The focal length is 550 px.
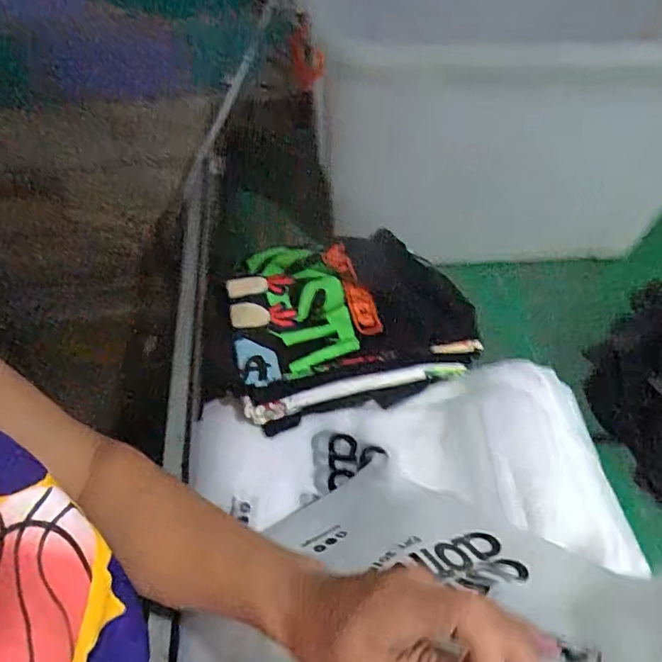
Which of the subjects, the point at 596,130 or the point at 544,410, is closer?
the point at 544,410

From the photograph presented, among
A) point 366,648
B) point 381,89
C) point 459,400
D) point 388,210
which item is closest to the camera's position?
point 366,648

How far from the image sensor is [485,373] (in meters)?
0.64

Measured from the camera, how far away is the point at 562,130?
78.0 centimetres

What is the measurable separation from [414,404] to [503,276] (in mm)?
335

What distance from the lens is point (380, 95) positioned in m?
0.88

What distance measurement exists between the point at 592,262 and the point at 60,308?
0.78 metres

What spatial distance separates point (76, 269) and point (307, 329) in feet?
1.13

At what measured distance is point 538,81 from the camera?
2.224 feet

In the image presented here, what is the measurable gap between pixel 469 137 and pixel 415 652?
0.76 meters

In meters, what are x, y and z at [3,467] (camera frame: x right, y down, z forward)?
(-0.159, 0.066, 0.265)

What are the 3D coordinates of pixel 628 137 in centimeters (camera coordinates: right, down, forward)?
(43.0, -28.0, 79.0)

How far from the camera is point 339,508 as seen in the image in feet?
1.82

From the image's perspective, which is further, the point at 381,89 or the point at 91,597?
the point at 381,89

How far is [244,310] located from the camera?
625mm

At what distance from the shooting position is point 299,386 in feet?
1.92

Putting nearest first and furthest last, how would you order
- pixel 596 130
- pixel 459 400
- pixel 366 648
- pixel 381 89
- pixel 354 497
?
pixel 366 648 < pixel 354 497 < pixel 459 400 < pixel 596 130 < pixel 381 89

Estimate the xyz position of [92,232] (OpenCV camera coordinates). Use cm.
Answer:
(-32.7, -13.4, 74.8)

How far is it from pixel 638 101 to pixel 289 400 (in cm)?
59.5

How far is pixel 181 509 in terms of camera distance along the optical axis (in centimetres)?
38.3

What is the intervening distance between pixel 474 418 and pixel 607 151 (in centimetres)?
49.7

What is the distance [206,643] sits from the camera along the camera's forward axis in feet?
1.51
